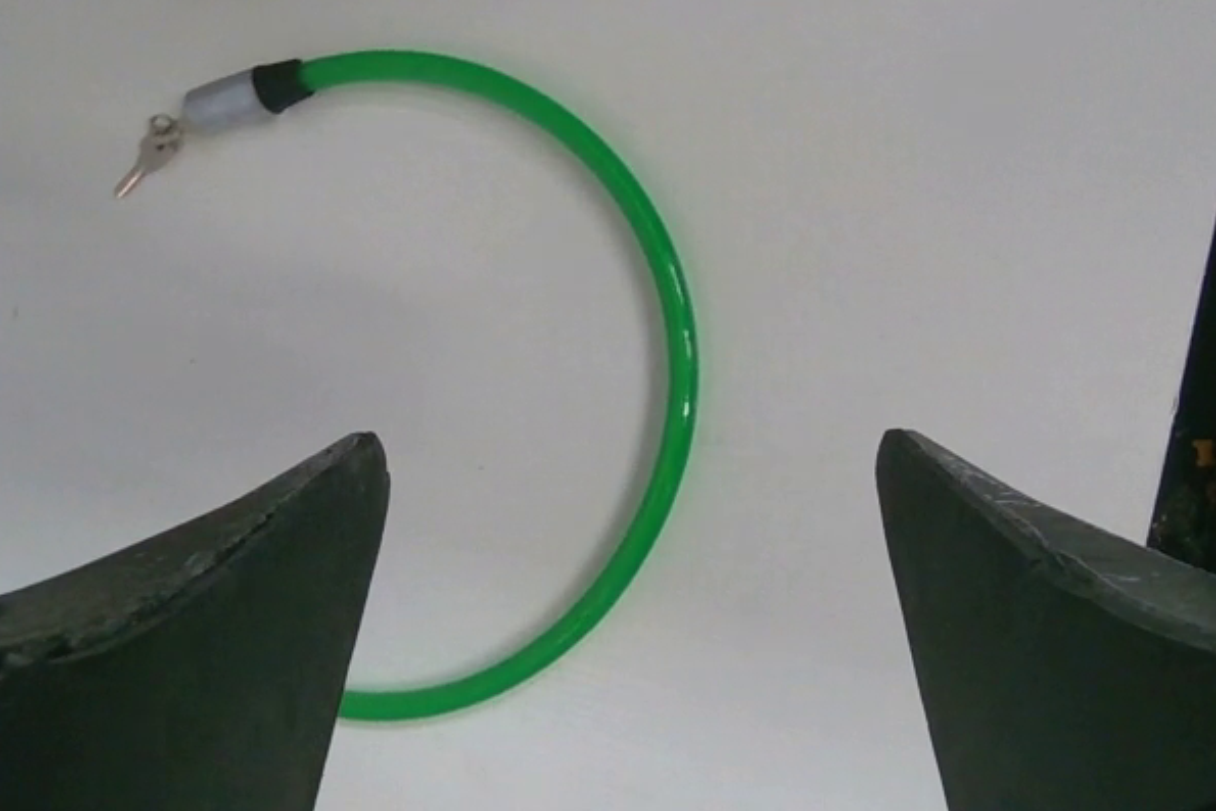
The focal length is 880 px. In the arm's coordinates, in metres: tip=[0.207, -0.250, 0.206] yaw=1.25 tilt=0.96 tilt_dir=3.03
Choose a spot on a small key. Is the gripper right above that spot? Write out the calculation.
Small key: at (160, 141)
Going straight down, the gripper lands at: (788, 412)
Gap right in the image: about -0.295 m
Gap up in the image: about 0.127 m
Image right, in the arm's axes = (cos(yaw), sin(yaw)) = (cos(1.25), sin(1.25)) = (0.315, 0.949)
Image up, in the arm's axes = (-sin(yaw), cos(yaw)) = (-0.949, 0.315)
Move = gap right * image right + gap up * image up = -0.295 * (0.315, 0.949) + 0.127 * (-0.949, 0.315) = (-0.213, -0.240) m
New position = tip + move = (0.207, -0.250) + (-0.213, -0.240) = (-0.006, -0.490) m
Distance to move = sqrt((-0.213)^2 + (-0.240)^2) = 0.321 m
Lined up (within 0.02 m)? 0.321 >= 0.02, so no
